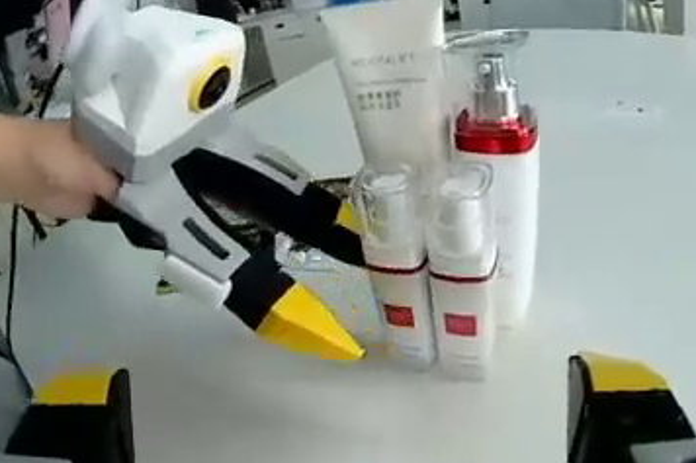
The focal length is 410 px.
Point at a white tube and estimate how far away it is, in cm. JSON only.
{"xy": [388, 42], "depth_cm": 18.3}
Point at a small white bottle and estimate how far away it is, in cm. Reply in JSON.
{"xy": [462, 251], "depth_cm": 15.8}
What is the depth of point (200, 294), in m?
0.171
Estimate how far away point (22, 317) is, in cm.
32.6
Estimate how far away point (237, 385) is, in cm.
23.0
